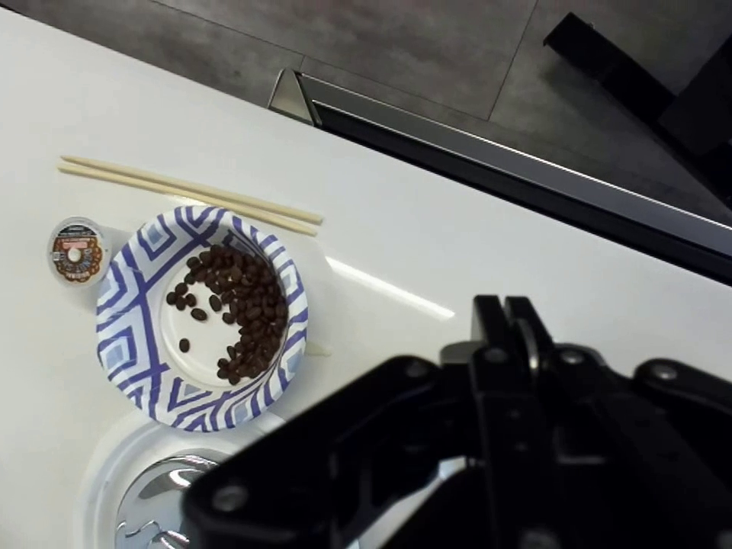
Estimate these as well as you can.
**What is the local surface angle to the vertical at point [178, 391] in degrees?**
23°

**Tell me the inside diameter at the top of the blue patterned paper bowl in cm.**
13.6 cm

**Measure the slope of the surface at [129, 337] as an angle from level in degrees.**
60°

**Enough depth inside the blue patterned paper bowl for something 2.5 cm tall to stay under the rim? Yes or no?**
Yes

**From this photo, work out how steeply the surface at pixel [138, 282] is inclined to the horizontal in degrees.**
62°

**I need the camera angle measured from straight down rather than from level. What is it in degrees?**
15°

